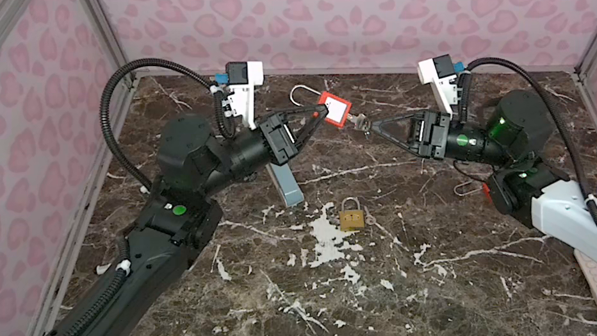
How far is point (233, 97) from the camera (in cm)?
63.5
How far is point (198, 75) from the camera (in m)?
0.63
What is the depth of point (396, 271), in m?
0.90
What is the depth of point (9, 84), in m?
0.84
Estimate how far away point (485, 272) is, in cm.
89.7
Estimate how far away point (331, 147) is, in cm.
108.5
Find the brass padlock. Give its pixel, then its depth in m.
(350, 220), 0.952 m
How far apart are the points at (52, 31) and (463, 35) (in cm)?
91.9
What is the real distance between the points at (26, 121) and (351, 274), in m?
0.67
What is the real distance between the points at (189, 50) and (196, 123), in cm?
72.6
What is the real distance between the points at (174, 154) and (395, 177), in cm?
59.7
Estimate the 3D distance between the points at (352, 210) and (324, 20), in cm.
45.8
